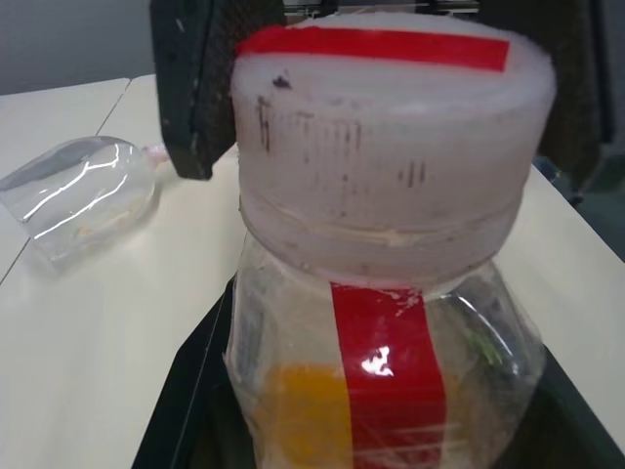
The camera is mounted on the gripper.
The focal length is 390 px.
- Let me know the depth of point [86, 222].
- Roughly 25.9cm.
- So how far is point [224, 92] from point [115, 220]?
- Around 25.2cm, point to point.
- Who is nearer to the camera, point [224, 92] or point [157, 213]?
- Point [224, 92] is in front.
